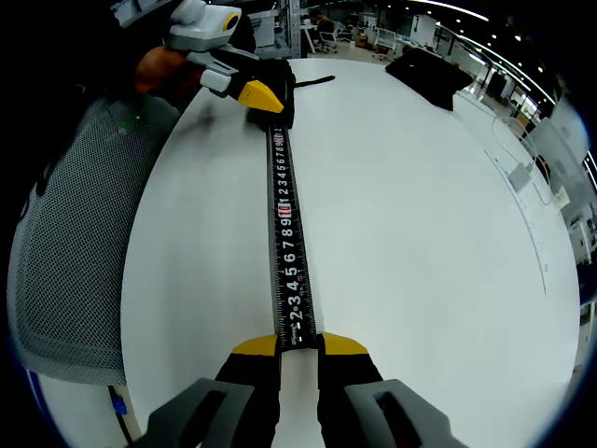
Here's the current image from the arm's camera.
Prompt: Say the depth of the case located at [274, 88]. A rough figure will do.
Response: 18 centimeters

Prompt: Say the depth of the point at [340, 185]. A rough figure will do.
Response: 18 centimeters

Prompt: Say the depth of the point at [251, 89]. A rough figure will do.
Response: 16 centimeters

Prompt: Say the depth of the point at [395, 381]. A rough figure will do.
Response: 5 centimeters

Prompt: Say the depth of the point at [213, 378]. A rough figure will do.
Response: 11 centimeters

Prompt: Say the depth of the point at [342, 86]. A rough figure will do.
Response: 28 centimeters

